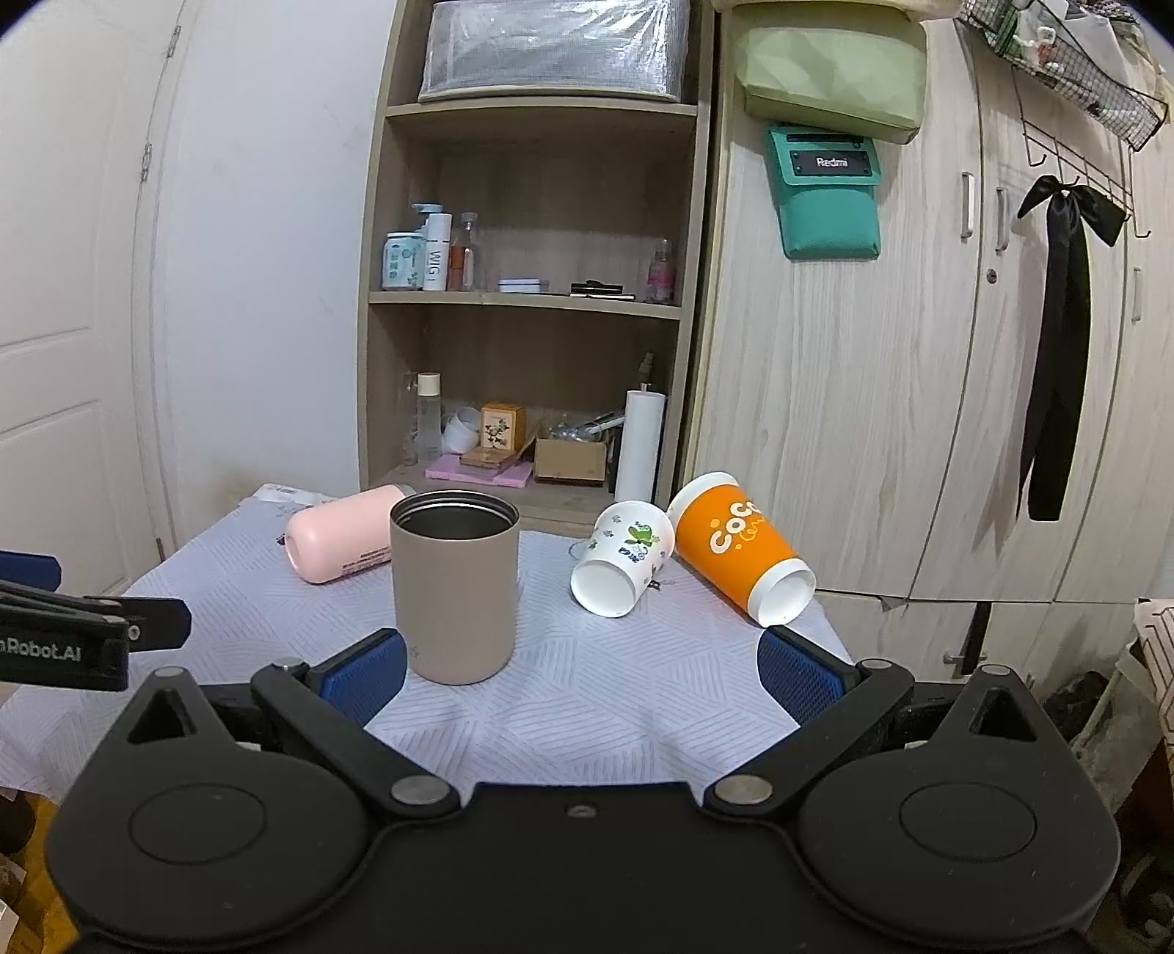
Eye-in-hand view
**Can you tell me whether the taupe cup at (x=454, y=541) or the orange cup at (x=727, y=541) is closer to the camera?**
The taupe cup

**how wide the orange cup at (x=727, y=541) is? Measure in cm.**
7.0 cm

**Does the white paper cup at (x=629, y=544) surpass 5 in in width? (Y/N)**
N

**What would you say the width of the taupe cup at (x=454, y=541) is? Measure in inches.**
2.8 in

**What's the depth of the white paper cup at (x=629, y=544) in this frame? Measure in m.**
0.405 m

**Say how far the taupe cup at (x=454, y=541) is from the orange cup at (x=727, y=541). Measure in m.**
0.240 m

